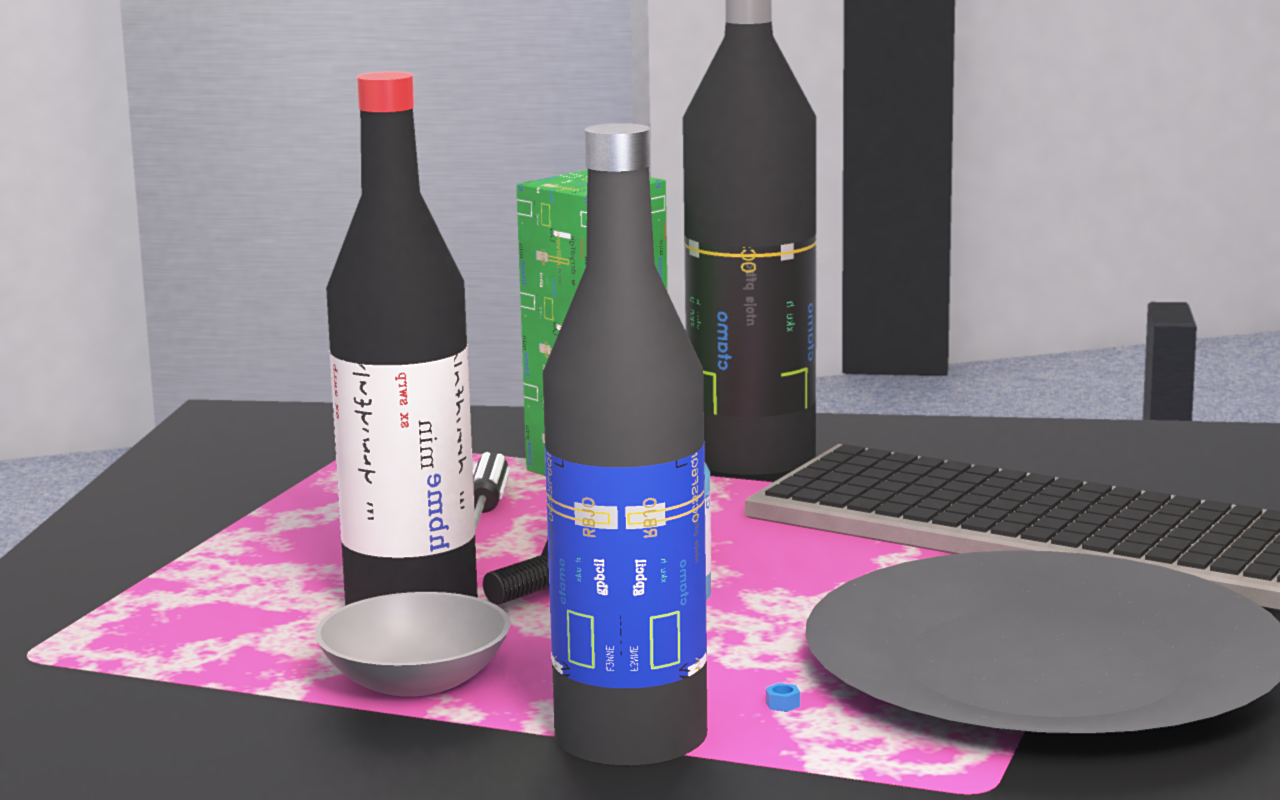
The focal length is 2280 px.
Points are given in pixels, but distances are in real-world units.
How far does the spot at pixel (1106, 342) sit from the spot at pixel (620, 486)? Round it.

Roughly 377 centimeters

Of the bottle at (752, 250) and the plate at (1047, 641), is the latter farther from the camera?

Nope

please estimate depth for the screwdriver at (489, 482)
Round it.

Roughly 145 centimeters

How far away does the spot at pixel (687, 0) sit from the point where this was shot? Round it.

Roughly 425 centimeters

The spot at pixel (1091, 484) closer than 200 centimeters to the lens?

Yep

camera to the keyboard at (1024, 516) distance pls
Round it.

Roughly 138 centimeters

